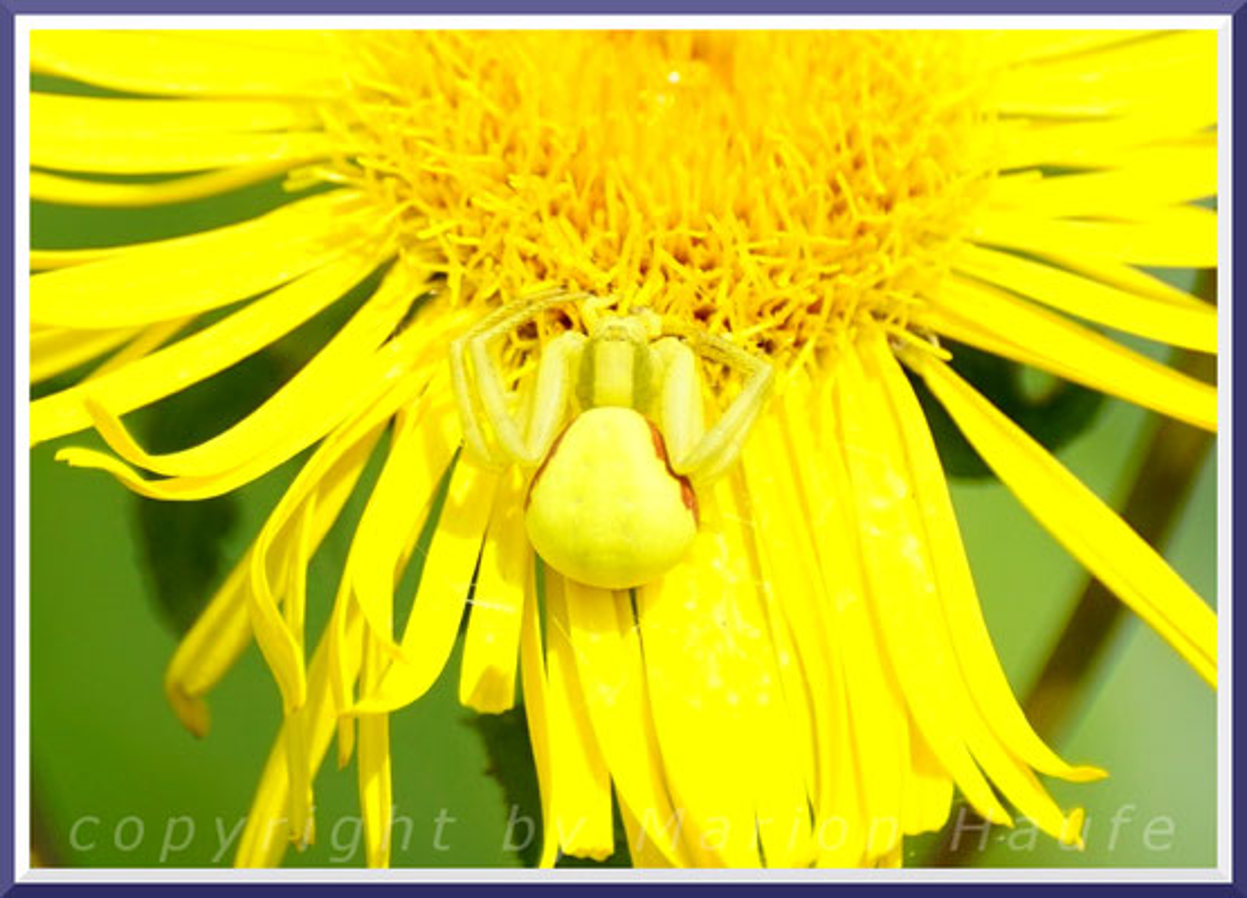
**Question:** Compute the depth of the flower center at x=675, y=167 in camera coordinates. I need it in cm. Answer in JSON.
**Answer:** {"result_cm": 9.4}

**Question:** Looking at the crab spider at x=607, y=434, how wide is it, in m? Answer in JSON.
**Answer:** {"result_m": 0.010}

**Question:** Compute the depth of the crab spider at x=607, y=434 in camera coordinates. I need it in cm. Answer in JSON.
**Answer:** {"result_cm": 8.8}

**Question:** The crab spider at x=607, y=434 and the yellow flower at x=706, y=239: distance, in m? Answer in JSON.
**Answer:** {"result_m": 0.010}

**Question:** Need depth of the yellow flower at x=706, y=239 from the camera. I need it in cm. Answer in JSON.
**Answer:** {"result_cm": 9.3}

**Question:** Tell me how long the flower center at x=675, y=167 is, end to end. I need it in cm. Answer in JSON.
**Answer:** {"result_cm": 2.4}

